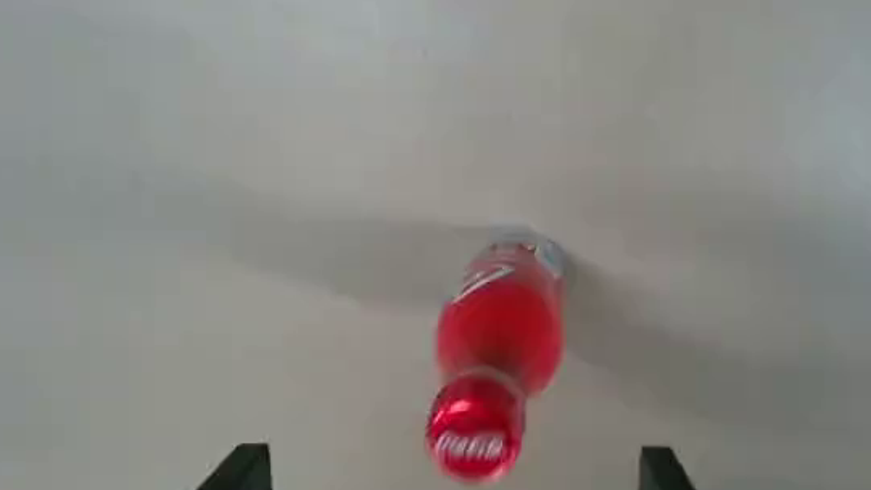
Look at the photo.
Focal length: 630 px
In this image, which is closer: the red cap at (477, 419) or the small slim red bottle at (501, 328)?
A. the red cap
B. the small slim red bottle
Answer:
A
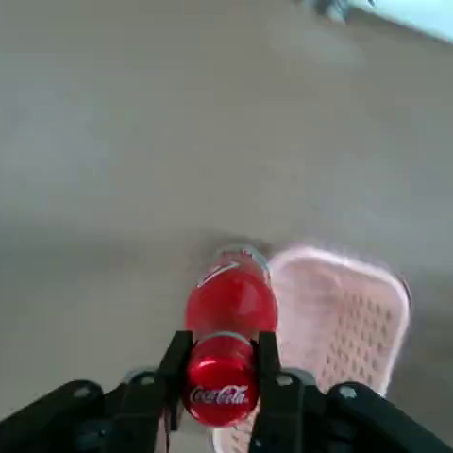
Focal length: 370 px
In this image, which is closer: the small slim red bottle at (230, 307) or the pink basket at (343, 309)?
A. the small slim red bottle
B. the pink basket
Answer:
A
